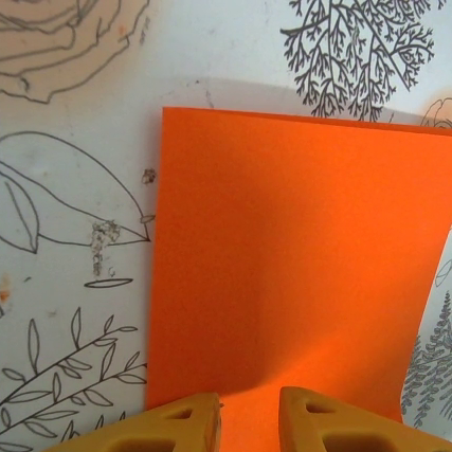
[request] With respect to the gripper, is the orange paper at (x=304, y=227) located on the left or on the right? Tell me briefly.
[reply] Right for the orange paper.
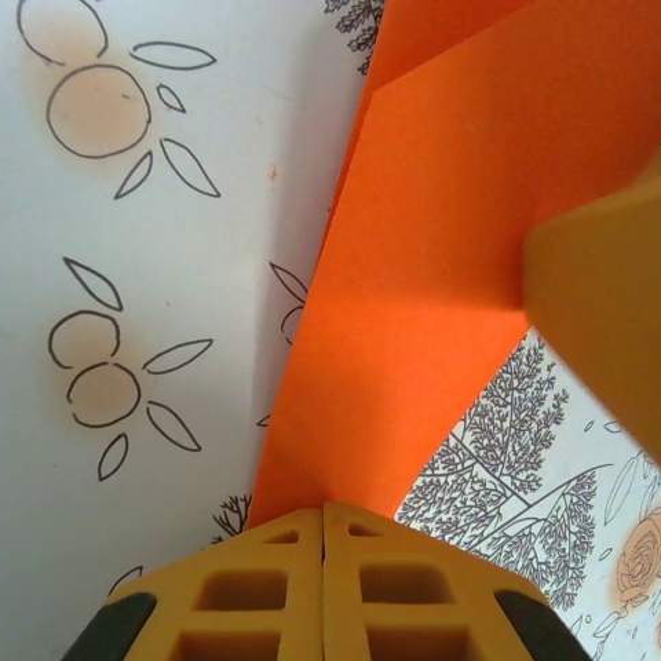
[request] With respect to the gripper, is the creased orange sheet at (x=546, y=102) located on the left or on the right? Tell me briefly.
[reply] Right for the creased orange sheet at (x=546, y=102).
